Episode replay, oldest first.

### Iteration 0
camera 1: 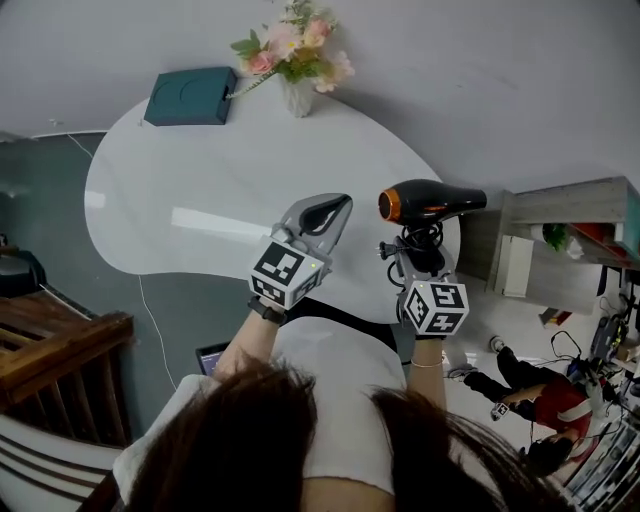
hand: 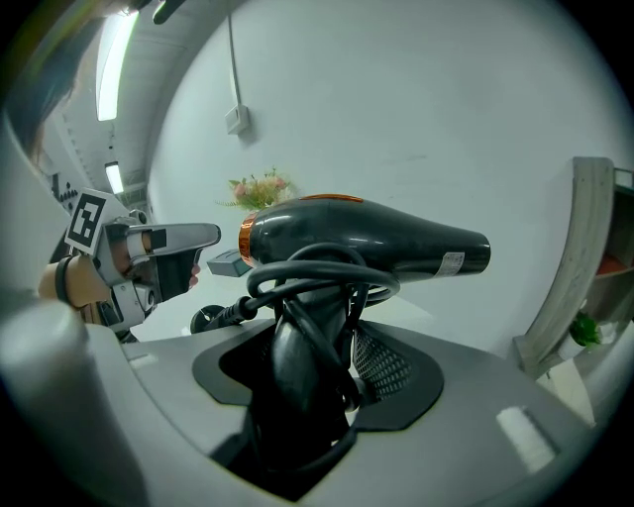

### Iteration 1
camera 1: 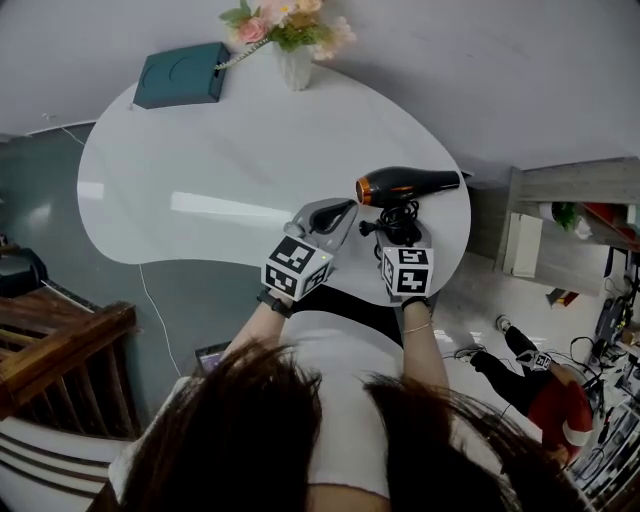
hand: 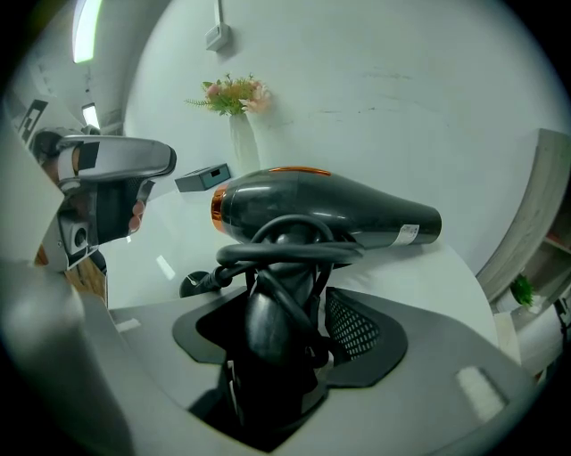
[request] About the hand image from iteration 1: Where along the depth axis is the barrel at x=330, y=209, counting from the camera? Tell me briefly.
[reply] The barrel at x=330, y=209 sits 3.6 inches from the camera.
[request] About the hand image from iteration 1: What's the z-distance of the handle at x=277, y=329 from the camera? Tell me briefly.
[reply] The depth of the handle at x=277, y=329 is 2.4 inches.
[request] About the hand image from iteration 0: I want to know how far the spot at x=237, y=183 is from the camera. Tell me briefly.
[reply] Relative to the camera, the spot at x=237, y=183 sits at a depth of 14.7 inches.
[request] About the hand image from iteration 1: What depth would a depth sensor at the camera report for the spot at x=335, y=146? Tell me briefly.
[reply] The spot at x=335, y=146 has a depth from the camera of 12.5 inches.
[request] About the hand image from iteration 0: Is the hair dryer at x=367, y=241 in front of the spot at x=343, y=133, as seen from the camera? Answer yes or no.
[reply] Yes.
